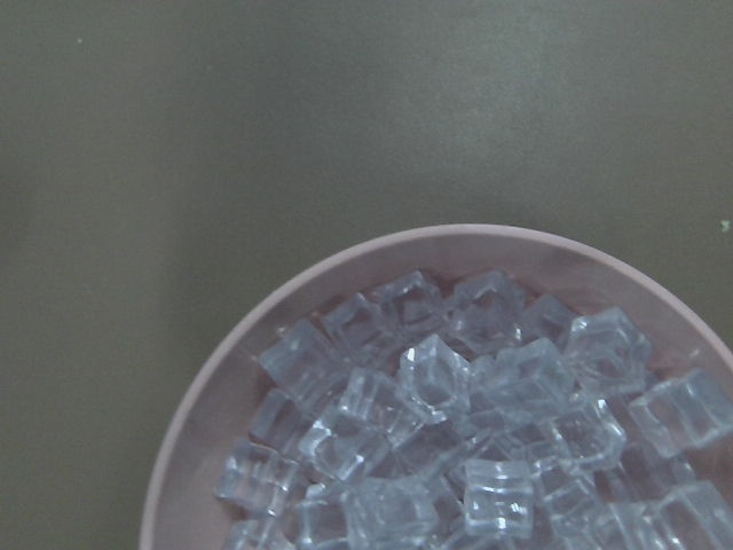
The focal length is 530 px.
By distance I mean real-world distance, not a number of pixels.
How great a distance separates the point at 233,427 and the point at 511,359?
10.9 cm

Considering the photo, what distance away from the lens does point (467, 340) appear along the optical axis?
20.6 cm

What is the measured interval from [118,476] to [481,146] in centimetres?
24.4

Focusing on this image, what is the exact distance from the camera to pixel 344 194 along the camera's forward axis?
0.896 ft

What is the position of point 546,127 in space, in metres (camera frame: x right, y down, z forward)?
(0.094, -0.077, 0.278)

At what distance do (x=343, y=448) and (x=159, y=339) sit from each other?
11.6 cm

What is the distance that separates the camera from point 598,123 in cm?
27.9

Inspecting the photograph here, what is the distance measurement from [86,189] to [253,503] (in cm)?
17.9

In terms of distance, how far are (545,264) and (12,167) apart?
0.267 m

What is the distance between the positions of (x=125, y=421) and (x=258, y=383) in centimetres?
10.1

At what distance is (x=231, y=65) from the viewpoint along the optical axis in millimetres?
281

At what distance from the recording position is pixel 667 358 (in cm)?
17.9

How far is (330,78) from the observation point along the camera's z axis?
0.281 metres

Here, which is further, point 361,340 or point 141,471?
point 141,471

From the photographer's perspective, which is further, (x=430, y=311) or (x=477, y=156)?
(x=477, y=156)

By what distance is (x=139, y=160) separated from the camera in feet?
0.899

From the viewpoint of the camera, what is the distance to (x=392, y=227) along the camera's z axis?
27.1cm

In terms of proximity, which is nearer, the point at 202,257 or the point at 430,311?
the point at 430,311

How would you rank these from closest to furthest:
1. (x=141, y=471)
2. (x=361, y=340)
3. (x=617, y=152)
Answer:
(x=361, y=340)
(x=141, y=471)
(x=617, y=152)

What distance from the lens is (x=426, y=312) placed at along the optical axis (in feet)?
0.687

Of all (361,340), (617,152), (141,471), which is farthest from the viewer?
(617,152)

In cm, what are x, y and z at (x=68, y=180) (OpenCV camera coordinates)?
(-15.4, -4.8, 27.2)

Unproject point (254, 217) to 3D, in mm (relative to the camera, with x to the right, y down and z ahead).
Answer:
(-58, -29, 271)
